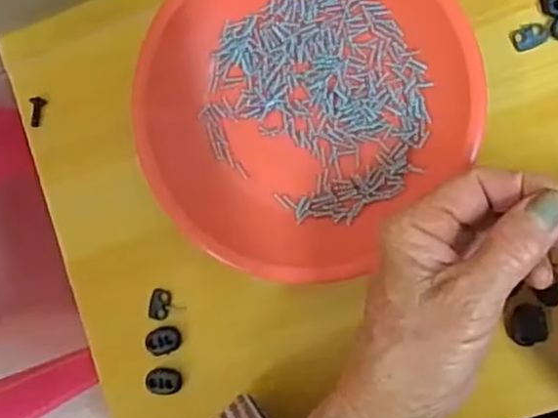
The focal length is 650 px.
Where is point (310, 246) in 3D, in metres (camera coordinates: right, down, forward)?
(0.019, 0.020, 0.375)

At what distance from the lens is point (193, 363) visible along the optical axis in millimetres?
409

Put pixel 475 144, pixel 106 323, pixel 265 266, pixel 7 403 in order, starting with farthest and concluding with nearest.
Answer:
pixel 7 403 → pixel 106 323 → pixel 265 266 → pixel 475 144

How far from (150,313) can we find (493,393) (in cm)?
20.7

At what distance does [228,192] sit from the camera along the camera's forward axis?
0.39 m

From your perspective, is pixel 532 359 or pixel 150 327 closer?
pixel 532 359

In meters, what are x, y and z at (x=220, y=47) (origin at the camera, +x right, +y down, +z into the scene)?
(-0.035, -0.098, 0.389)

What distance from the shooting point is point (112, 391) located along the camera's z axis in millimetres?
414

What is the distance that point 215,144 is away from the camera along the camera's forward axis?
0.39 meters

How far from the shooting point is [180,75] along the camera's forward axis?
38.7cm

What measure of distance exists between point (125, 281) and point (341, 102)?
0.560ft

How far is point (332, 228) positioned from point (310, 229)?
1.3 cm

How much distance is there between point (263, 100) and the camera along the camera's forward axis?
38.3cm

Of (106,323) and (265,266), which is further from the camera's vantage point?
(106,323)

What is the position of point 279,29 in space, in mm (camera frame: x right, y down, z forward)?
(1, -107, 378)

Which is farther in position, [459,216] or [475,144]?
[475,144]

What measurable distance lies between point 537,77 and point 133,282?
0.27 m

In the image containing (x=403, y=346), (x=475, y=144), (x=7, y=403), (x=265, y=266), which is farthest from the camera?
(x=7, y=403)

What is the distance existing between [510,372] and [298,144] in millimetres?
177

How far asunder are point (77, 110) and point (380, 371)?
25.6 cm

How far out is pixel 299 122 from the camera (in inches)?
14.96

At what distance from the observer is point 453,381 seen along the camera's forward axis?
26.8 centimetres

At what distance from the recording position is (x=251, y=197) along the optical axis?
39.0cm
